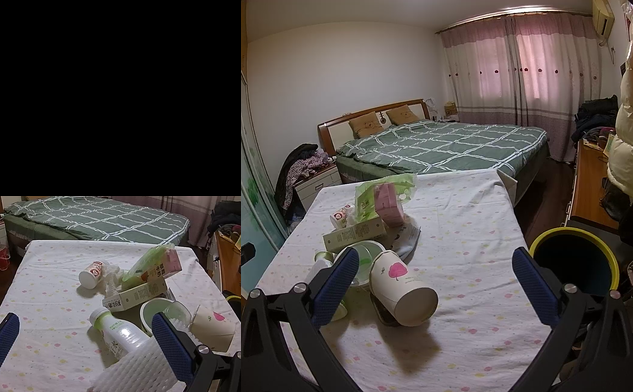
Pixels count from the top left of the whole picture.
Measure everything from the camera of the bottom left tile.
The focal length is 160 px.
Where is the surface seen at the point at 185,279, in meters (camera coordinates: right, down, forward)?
(0.206, -0.039, 0.479)

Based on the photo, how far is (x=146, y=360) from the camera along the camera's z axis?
0.19m

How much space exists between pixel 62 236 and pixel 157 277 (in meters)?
1.07

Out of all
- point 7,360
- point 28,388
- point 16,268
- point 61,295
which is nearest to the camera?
point 28,388

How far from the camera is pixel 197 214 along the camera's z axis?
2.52m

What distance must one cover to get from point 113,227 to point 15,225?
1.13 metres

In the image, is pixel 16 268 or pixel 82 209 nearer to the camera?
pixel 16 268

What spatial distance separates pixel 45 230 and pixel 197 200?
271.2 cm

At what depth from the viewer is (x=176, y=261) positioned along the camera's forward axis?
32.1cm

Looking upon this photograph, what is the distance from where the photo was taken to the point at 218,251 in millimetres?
1362

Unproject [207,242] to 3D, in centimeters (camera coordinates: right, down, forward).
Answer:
(169.7, -86.3, 262.3)

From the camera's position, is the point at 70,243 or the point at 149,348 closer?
the point at 149,348

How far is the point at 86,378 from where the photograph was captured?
225 millimetres

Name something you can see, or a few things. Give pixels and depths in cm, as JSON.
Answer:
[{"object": "desk", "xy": [42, 307], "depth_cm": 31.2}, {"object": "plastic bottle", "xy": [114, 335], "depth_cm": 24.2}]

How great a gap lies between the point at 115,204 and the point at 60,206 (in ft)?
2.81

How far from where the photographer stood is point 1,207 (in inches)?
59.89

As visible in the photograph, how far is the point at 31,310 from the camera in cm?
30.1

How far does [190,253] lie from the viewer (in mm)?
592
